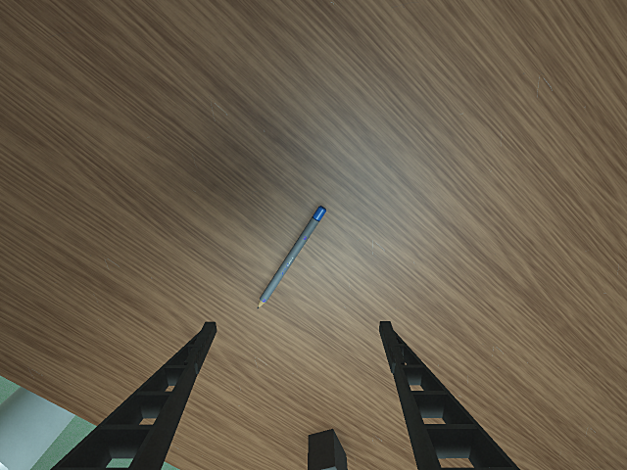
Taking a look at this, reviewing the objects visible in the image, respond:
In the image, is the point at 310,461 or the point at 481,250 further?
the point at 310,461

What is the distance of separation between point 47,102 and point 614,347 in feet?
1.884

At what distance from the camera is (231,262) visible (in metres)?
0.282

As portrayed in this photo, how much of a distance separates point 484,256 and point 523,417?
0.222 m

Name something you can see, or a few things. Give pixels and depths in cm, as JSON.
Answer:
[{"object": "pen", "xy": [292, 255], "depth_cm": 27.0}, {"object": "block", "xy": [325, 451], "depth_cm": 33.3}]

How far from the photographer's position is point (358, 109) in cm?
23.5

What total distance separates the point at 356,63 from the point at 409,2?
52 millimetres

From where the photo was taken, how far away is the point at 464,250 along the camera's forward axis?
275 mm

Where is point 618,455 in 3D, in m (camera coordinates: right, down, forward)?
(0.376, 0.272, 0.367)

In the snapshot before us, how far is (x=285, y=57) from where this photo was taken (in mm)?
223

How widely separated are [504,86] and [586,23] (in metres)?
0.064

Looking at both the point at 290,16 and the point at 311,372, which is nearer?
the point at 290,16

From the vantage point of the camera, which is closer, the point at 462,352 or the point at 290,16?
the point at 290,16

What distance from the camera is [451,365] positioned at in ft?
1.055

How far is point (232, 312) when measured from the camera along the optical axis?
0.301m

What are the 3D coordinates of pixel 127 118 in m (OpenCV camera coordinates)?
(-0.149, -0.093, 0.239)

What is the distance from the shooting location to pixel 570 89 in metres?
0.228

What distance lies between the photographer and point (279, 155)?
0.812ft
